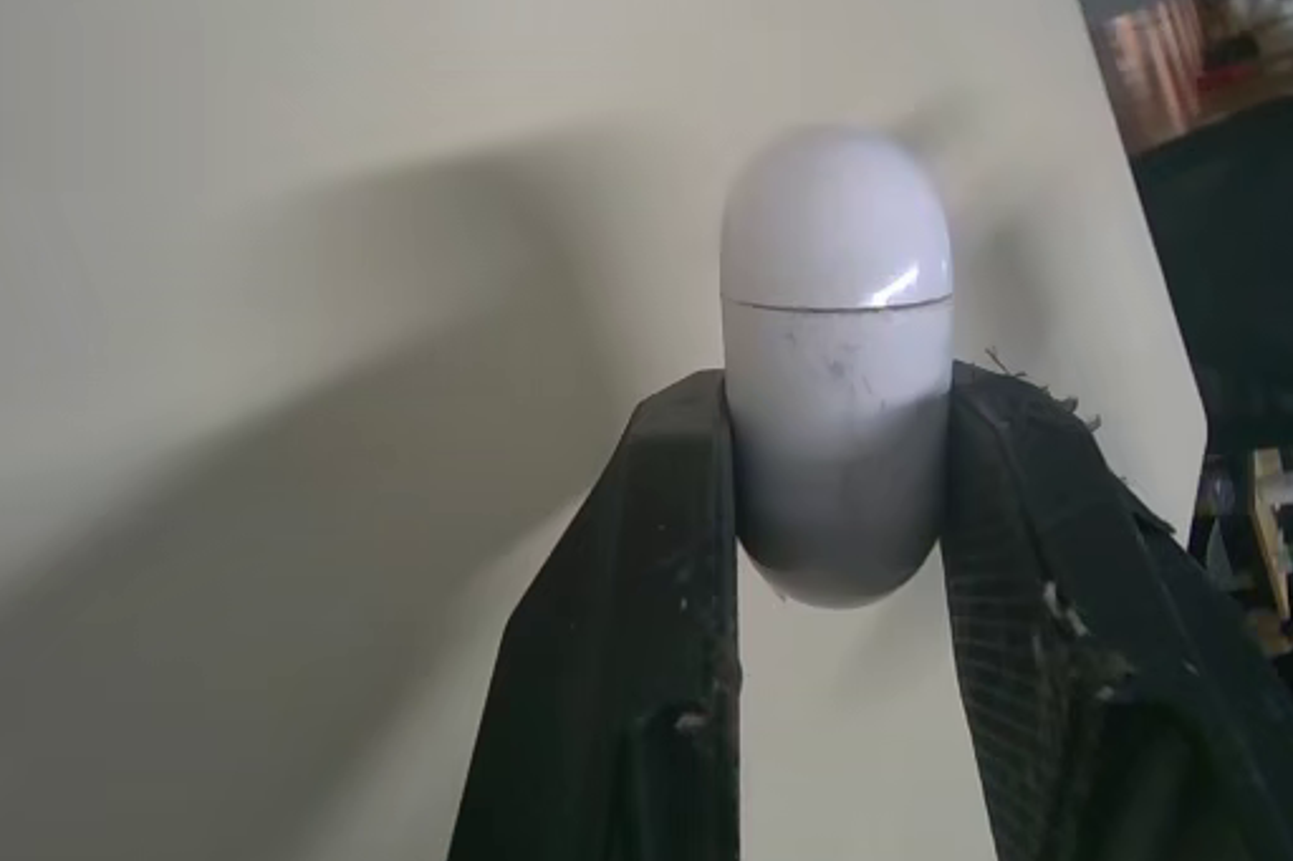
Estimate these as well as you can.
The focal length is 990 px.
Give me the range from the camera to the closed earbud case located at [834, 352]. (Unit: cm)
8.0 cm

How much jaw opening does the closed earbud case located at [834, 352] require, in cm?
1.9 cm

